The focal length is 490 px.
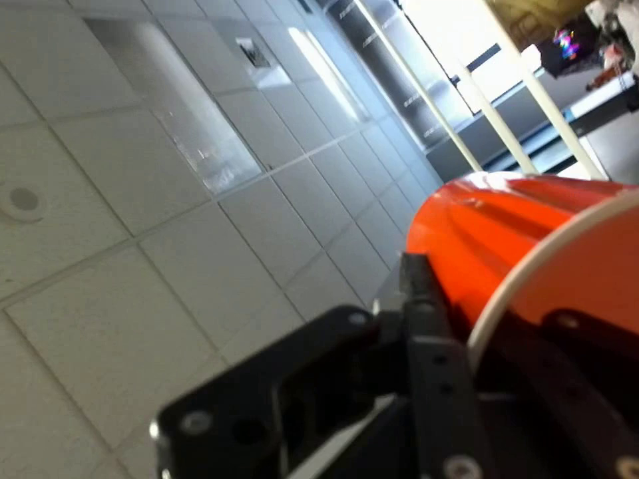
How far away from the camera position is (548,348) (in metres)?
0.101

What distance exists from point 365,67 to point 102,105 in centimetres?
430.2

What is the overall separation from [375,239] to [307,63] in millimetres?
1928

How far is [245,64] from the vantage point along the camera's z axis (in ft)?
13.196

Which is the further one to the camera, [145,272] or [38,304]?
[145,272]

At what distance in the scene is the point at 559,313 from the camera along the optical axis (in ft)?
0.396

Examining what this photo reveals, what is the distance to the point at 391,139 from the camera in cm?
586.9

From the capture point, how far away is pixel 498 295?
107 millimetres

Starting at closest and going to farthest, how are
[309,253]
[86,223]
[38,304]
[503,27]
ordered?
[503,27]
[38,304]
[86,223]
[309,253]

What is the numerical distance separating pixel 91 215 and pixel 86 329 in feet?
1.849

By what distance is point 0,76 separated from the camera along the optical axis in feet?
7.541

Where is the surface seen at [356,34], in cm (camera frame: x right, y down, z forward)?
(49.5, -273.2, 651.1)

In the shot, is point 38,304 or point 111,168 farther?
point 111,168

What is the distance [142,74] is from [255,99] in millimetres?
1067

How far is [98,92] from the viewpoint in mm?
2699

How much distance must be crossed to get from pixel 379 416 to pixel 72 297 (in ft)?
7.490

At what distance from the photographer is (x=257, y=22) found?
450.0 cm

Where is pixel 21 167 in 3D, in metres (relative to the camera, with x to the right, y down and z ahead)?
(-1.313, -0.319, 2.184)

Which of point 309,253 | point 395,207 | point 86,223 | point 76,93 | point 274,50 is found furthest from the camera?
point 395,207

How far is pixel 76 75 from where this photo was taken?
2.638m

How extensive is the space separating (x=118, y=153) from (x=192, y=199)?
1.564 ft

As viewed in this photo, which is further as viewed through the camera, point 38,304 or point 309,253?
point 309,253

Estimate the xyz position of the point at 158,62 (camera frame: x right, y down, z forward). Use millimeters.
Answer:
(-1044, -1155, 3201)
